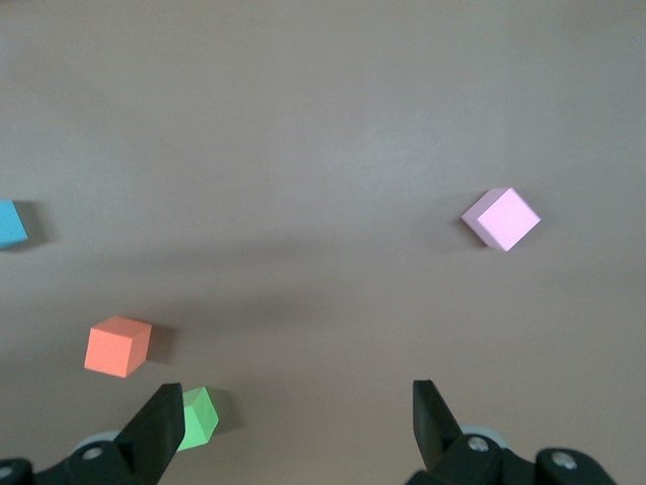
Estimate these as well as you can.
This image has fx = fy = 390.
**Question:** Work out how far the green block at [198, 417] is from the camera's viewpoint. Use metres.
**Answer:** 0.548 metres from the camera.

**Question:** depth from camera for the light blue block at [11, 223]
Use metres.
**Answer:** Roughly 0.562 metres from the viewpoint.

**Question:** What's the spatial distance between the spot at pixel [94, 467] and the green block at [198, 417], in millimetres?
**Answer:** About 504 millimetres.

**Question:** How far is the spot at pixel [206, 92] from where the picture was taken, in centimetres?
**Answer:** Its depth is about 56.0 centimetres.

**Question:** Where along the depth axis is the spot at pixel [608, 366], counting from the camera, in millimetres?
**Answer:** Maybe 592 millimetres.

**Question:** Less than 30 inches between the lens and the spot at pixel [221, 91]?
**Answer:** yes

